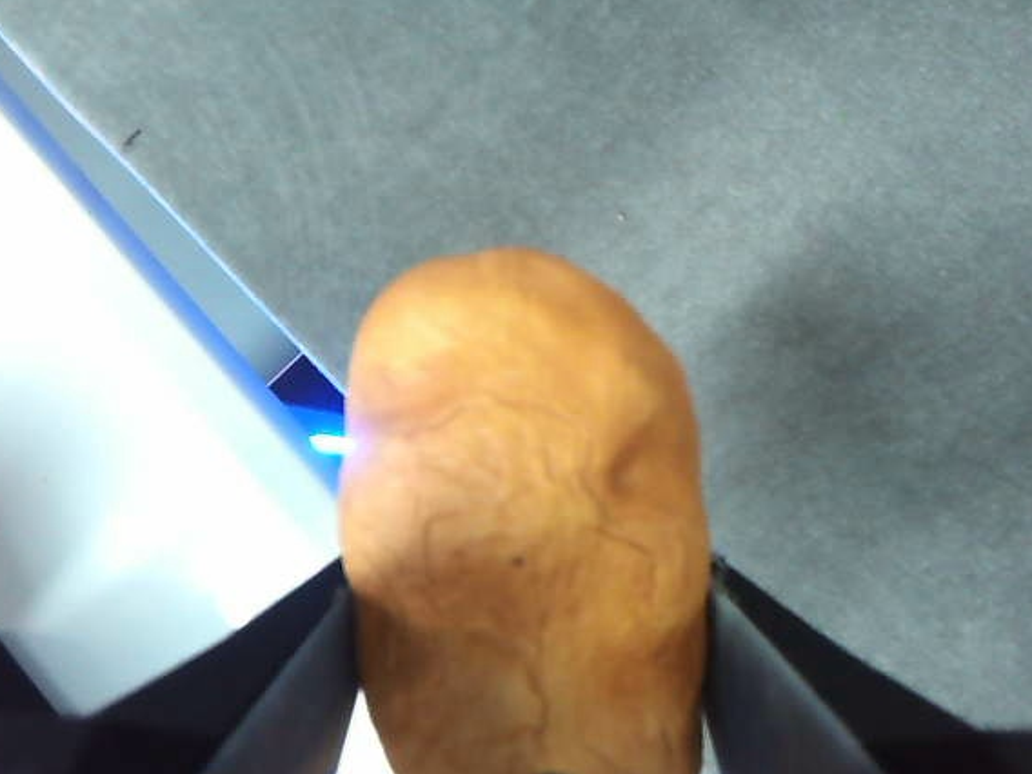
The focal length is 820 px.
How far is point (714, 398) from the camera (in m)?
0.259
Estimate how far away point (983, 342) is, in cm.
24.6
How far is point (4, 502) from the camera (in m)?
0.301
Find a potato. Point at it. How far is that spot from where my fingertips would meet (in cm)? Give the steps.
Where the fingertips would meet: pixel (540, 569), depth ≈ 13.4 cm
Potato: pixel (524, 544), depth ≈ 9.9 cm
Ahead = object depth − fingertip depth = 9.9 − 13.4 = -3.5 cm
Right of the fingertips ≈ -0.2 cm
Down from the fingertips ≈ -1.0 cm
Distance = √(ahead² + right² + down²) = √((-3.5)² + (-0.2)² + (-1.0)²) = 3.6 cm
